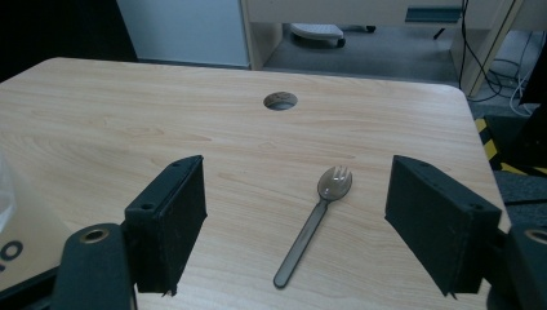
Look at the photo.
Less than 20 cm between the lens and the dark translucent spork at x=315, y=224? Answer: Nope.
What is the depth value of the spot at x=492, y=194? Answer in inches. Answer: The depth is 10.7 in.
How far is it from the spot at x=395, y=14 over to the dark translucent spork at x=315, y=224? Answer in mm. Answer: Just about 1329 mm.
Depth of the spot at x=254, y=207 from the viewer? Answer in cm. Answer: 28.3 cm from the camera.
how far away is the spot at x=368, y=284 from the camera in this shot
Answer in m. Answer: The spot at x=368, y=284 sits about 0.220 m away.
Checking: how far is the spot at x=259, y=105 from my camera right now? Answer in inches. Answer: 16.5 in.
